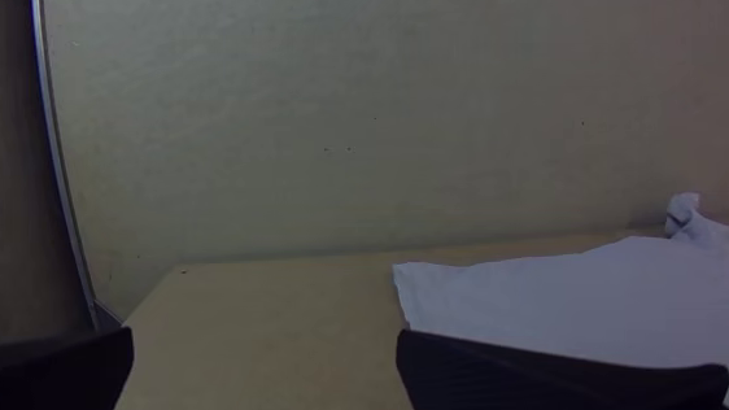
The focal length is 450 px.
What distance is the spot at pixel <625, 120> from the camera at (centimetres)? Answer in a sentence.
Relative to the camera, the spot at pixel <625, 120> sits at a depth of 56.7 centimetres.
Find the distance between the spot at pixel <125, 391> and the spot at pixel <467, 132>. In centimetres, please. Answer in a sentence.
The distance from the spot at pixel <125, 391> to the spot at pixel <467, 132> is 48.1 centimetres.
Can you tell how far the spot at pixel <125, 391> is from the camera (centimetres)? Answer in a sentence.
Along the camera's viewing axis, the spot at pixel <125, 391> is 28.3 centimetres out.
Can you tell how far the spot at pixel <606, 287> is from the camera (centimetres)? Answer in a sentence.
The spot at pixel <606, 287> lies at roughly 40.1 centimetres from the camera.
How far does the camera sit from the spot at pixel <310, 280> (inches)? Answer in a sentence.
From the viewpoint of this photo, the spot at pixel <310, 280> is 18.9 inches away.
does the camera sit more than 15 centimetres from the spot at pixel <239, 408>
yes
